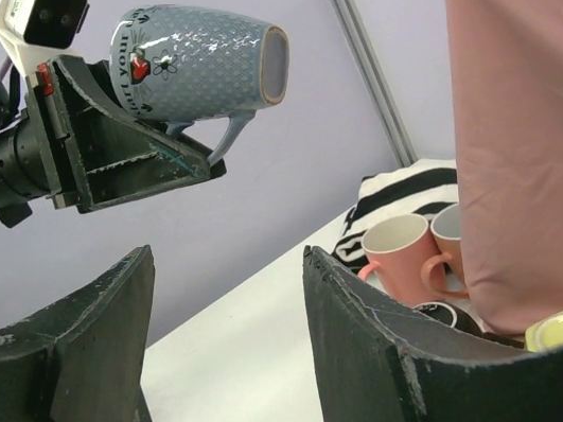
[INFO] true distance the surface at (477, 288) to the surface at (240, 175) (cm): 54.1
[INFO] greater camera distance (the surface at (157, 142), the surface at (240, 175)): surface at (240, 175)
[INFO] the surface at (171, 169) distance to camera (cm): 27.2
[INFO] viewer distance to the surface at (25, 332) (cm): 7.5
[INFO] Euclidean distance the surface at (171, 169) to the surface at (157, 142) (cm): 1.8
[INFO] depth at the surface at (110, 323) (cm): 9.3
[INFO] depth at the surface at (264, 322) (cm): 70.4
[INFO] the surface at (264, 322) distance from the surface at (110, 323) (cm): 62.8
